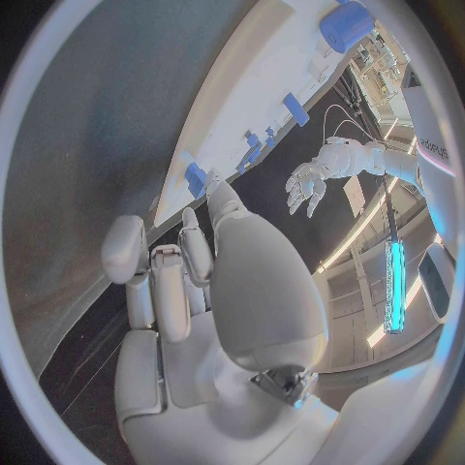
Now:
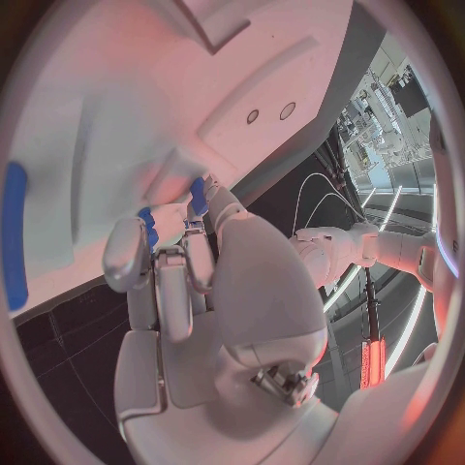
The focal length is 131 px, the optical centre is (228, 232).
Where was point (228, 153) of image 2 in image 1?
[298, 99]
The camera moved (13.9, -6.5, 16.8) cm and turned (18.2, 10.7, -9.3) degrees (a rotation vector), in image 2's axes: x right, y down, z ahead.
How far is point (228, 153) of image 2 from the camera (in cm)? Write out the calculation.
Same point in image 1: (298, 99)
Lens distortion: too large to triangulate
Depth by eye ≈ 12.3 cm
